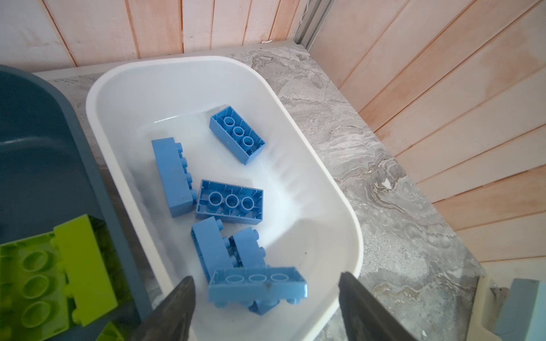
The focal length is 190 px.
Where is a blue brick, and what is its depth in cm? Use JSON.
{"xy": [230, 128], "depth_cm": 21.7}
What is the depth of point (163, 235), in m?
0.17
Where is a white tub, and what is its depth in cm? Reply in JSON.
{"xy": [150, 100], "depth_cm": 18.2}
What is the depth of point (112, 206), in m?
0.12
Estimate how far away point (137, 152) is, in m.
0.19
